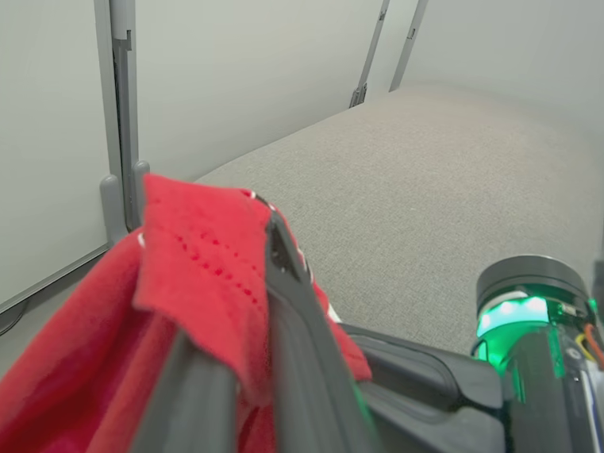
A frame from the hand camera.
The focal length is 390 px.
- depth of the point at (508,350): 0.140 m.
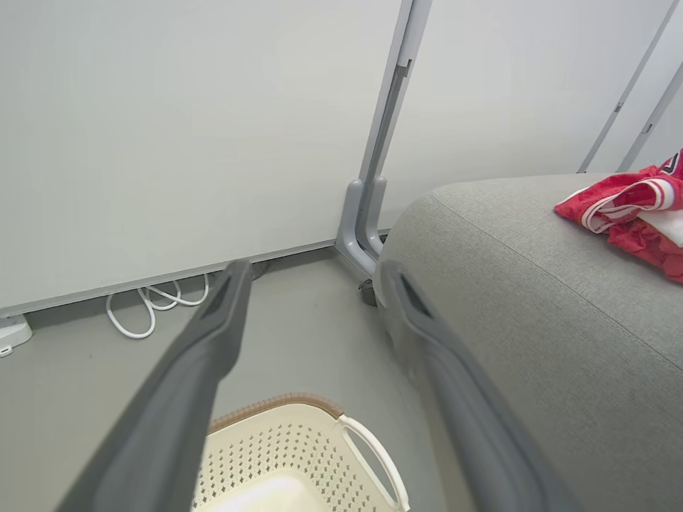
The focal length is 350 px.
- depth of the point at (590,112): 1.218 m.
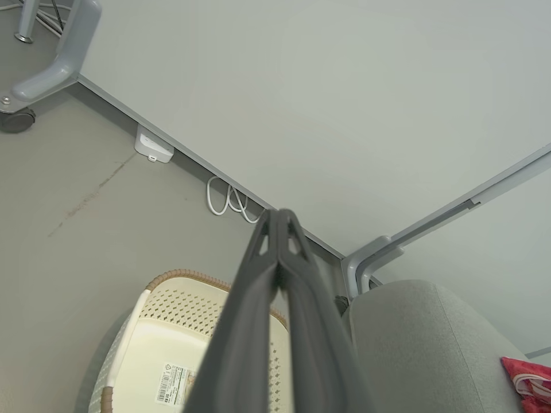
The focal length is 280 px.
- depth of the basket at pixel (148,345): 0.475 m.
